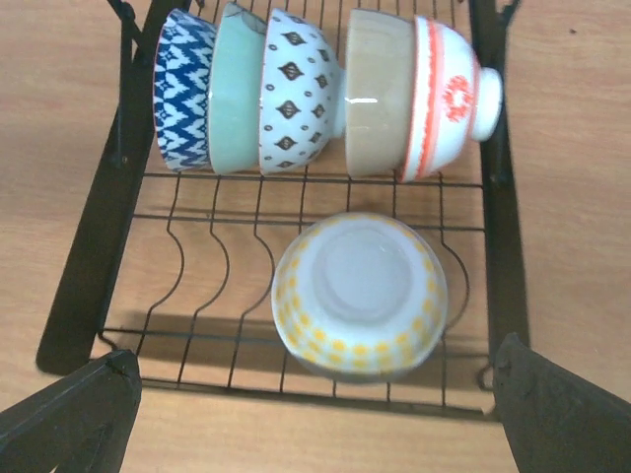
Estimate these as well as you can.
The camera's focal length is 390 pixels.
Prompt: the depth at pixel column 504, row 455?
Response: 25.4 cm

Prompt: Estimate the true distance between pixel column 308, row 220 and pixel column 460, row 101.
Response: 14.6 cm

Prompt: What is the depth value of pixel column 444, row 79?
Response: 22.9 cm

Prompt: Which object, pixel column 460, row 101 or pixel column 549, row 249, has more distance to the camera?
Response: pixel column 549, row 249

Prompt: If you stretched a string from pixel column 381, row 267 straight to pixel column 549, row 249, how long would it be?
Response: 16.1 cm

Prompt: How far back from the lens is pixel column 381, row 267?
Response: 22.6 cm

